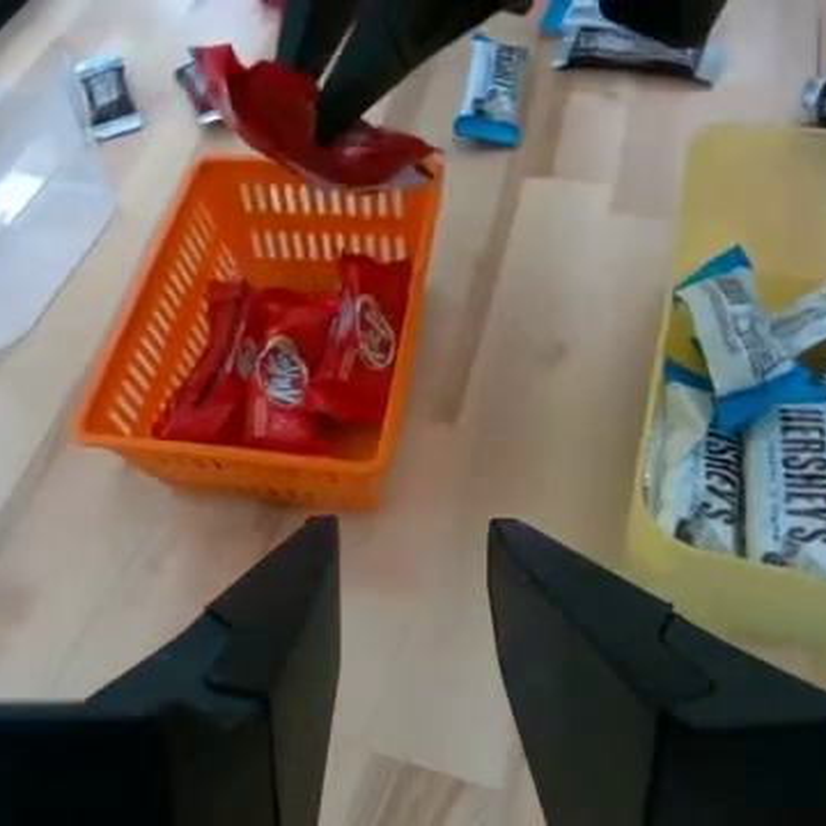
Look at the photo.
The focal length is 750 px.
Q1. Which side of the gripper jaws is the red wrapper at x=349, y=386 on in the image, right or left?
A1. Left.

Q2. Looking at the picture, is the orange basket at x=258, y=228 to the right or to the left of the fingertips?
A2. Left.

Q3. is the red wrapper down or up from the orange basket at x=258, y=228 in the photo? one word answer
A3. Down.

